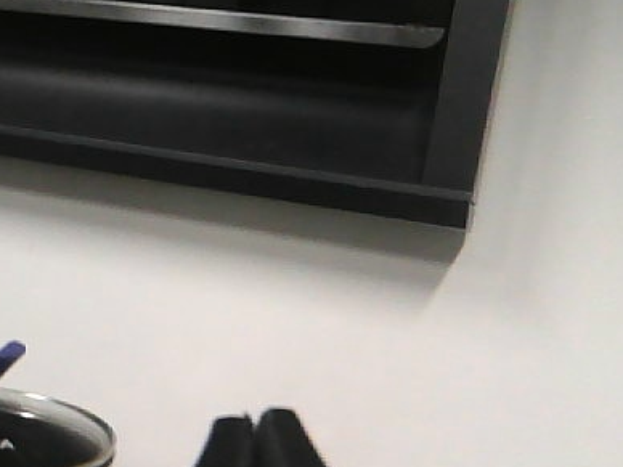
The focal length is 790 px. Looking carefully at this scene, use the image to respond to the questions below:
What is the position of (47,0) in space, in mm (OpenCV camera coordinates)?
(-210, -185, 624)

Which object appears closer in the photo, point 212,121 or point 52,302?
point 212,121

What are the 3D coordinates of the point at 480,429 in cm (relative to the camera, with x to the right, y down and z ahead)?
(12.4, 14.5, 59.2)

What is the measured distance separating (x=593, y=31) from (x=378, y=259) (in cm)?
22.3

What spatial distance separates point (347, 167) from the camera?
1.945 ft

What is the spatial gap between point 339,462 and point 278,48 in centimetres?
32.3

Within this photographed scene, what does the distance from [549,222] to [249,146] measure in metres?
0.228

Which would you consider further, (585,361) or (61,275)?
(61,275)

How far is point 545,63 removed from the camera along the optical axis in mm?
596

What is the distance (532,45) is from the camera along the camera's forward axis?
59.9cm

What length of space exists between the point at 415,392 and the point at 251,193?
7.68 inches

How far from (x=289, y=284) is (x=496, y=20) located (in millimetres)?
246

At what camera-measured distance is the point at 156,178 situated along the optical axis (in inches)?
23.09

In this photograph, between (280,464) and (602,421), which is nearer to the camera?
(280,464)

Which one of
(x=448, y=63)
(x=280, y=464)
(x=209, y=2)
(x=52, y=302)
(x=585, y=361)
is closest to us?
(x=280, y=464)

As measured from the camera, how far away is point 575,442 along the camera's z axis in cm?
57.9

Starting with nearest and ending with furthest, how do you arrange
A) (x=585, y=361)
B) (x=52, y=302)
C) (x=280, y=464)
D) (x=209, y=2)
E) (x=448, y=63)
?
(x=280, y=464), (x=448, y=63), (x=585, y=361), (x=209, y=2), (x=52, y=302)

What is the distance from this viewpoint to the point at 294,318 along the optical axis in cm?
62.6

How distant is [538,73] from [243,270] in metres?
0.267

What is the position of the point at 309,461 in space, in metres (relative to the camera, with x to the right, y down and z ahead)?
(0.000, 0.028, 0.096)

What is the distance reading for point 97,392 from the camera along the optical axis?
2.139ft

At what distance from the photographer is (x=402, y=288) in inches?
24.10

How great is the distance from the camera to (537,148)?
0.594m
